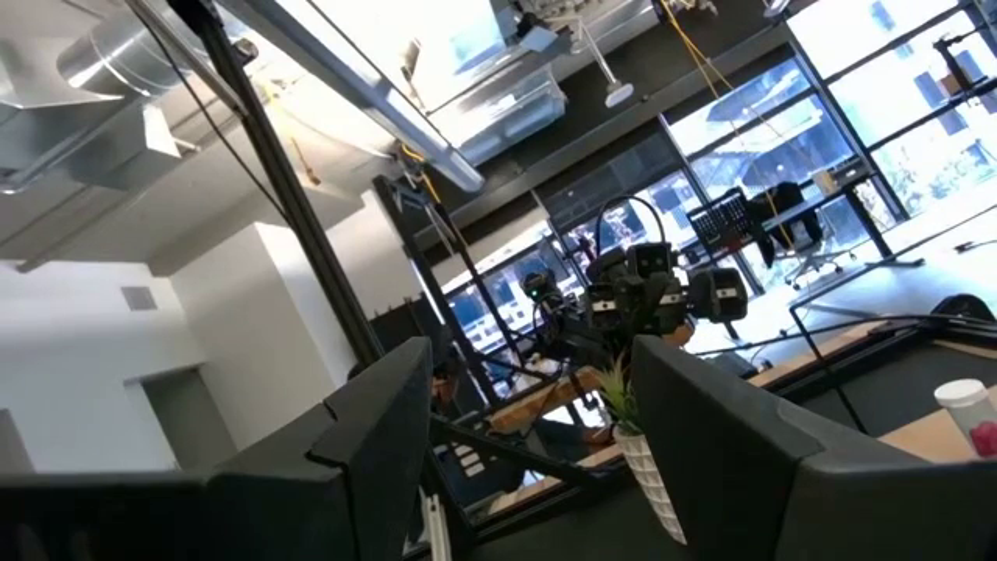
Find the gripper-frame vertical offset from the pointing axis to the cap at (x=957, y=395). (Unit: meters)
Down 0.153m

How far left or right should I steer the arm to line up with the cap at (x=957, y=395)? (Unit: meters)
Right 0.330m

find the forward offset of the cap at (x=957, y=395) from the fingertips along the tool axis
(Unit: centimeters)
22.3cm

